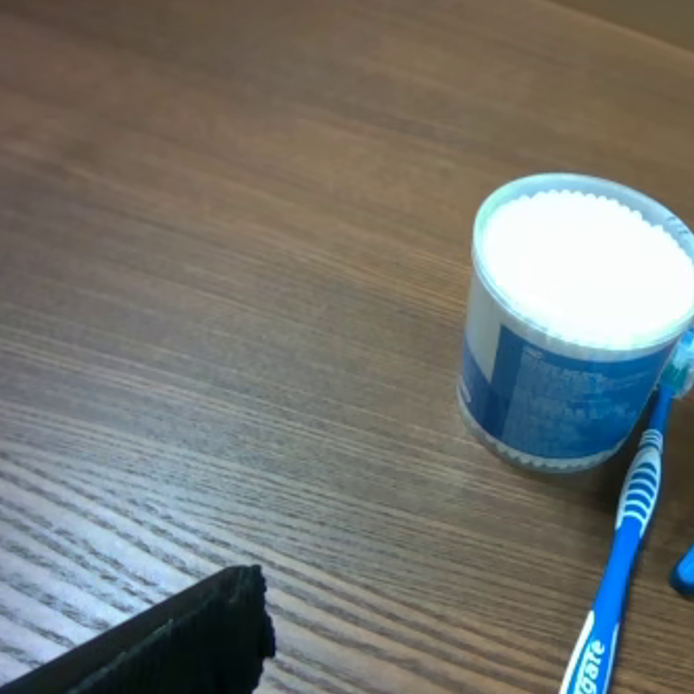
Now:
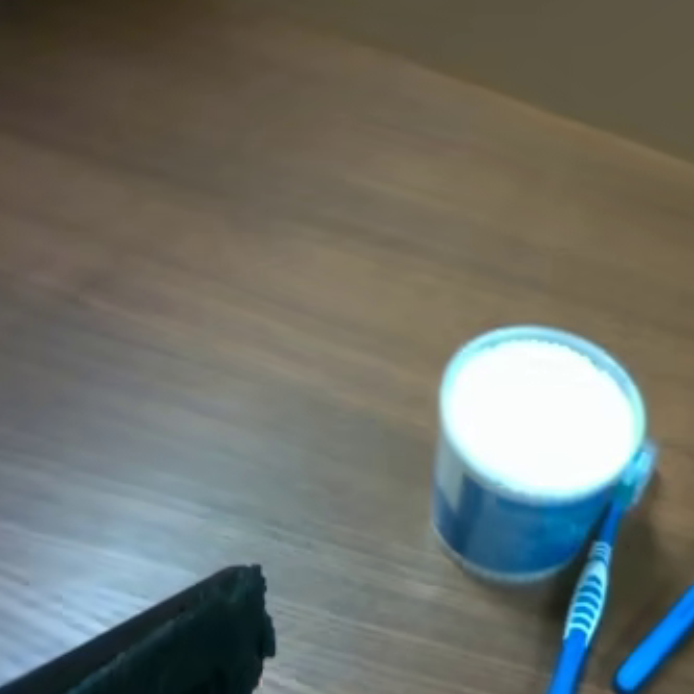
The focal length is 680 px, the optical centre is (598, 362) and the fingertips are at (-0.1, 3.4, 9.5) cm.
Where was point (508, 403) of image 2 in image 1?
[550, 250]
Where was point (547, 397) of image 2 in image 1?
[594, 246]
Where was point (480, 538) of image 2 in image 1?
[518, 413]
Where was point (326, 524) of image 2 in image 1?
[340, 404]
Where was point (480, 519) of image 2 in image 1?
[519, 387]
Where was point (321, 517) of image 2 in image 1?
[335, 397]
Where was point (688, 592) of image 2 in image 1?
out of view
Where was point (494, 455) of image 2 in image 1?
[539, 301]
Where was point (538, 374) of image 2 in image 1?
[582, 223]
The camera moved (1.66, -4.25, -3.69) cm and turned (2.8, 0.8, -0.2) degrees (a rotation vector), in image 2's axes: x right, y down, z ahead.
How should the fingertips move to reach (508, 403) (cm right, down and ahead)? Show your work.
Same point in image 1: (550, 250)
Lens distortion: small
Without the rotation = (550, 250) rotated by (-2.8, -0.8, 0.2) degrees = (541, 284)
Shift in y = 284 - 403 = -119 px
Pixels from centre = 284 - 362 = -78 px
Depth = (focal length · move down - pixels from centre · move ahead) / shift = (680 · (-4.25) - (-78) · (-3.69)) / (-119) = (-2890 - 287.82) / (-119) = -3177.82 / (-119) = 26.7 cm
Right of the camera = (x - centre x) · depth / focal length = (508 - 598) · 26.7 / 680 = -3.5 cm
Down from the camera = (y - centre y) · depth / focal length = (403 - 362) · 26.7 / 680 = 1.6 cm
From the fingertips = (right, down, depth) - fingertips = (-3.5, 1.6, 26.7) - (-0.1, 3.4, 9.5) = (-3.4, -1.8, 17.2) cm
Is that point where the fingertips would close? no
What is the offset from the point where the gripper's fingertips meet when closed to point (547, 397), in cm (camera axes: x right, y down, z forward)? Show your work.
Same point in image 1: (594, 246)
Lens distortion: small
Without the rotation = (594, 246) rotated by (-2.8, -0.8, 0.2) degrees = (585, 280)
Shift in y = 280 - 397 = -117 px
Pixels from centre = 280 - 362 = -82 px
Depth = (focal length · move down - pixels from centre · move ahead) / shift = (680 · (-4.25) - (-82) · (-3.69)) / (-117) = (-2890 - 302.58) / (-117) = -3192.58 / (-117) = 27.3 cm
Right of the camera = (x - centre x) · depth / focal length = (547 - 598) · 27.3 / 680 = -2.0 cm
Down from the camera = (y - centre y) · depth / focal length = (397 - 362) · 27.3 / 680 = 1.4 cm
From the fingertips = (right, down, depth) - fingertips = (-2.0, 1.4, 27.3) - (-0.1, 3.4, 9.5) = (-1.9, -2.0, 17.8) cm
Is that point where the fingertips would close? no
